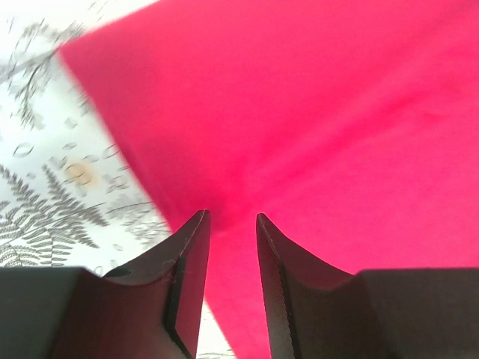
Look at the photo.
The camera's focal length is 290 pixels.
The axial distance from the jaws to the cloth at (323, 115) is sixty-one millimetres.
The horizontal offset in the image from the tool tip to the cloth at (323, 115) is fifty-five millimetres to the right.
